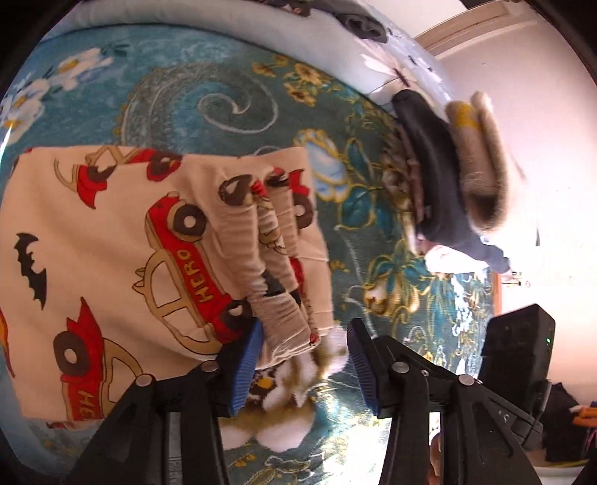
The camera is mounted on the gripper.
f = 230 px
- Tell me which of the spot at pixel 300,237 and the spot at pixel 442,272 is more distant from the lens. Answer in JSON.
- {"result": "spot at pixel 442,272"}
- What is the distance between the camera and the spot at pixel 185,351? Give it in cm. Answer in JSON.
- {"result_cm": 10.9}
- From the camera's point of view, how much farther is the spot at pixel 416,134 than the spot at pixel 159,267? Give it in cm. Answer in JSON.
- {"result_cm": 11.2}
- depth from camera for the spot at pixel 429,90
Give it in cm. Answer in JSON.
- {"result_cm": 36.1}
